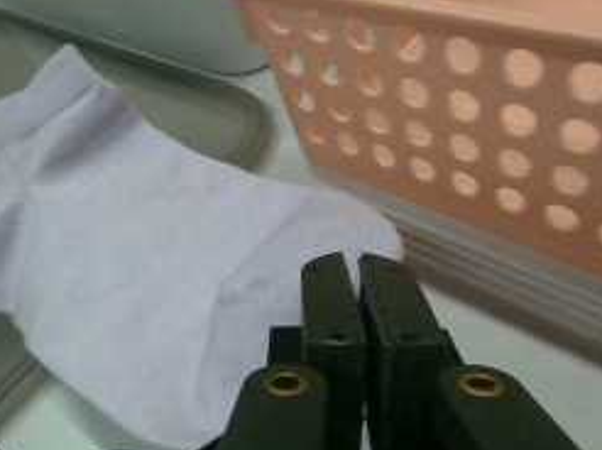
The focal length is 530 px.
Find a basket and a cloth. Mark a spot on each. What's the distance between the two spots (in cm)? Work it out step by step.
Basket: pixel (520, 96), depth ≈ 12.6 cm
Cloth: pixel (89, 233), depth ≈ 16.7 cm
Gap across the image ≈ 12.3 cm
Depth gap = 16.7 - 12.6 = 4.1 cm
Distance = sqrt(gap across the image^2 + depth gap^2) = sqrt(12.3^2 + 4.1^2) = 13.0 cm
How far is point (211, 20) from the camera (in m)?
0.24
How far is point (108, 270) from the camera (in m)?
0.16
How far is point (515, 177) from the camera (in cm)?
14.8
